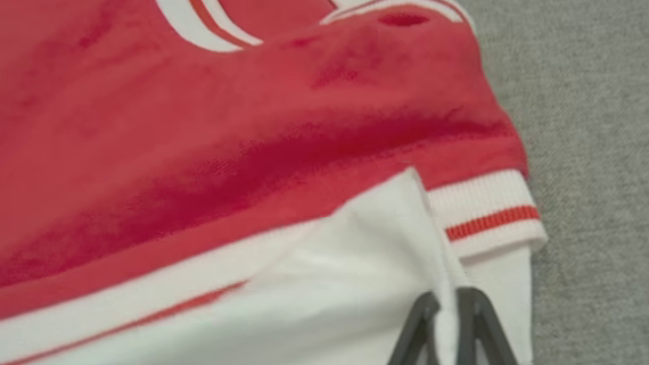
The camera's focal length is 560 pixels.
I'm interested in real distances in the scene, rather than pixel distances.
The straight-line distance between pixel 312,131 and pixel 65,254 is 5.9 centimeters.
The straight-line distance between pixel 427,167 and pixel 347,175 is 1.7 centimeters.
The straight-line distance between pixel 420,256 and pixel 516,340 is 2.4 centimeters.
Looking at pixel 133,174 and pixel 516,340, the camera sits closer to pixel 516,340.
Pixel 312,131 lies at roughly 12.4 centimeters from the camera.
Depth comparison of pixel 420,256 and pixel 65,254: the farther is pixel 65,254.
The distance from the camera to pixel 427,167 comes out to 11.7 centimeters.
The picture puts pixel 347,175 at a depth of 12.3 centimeters.
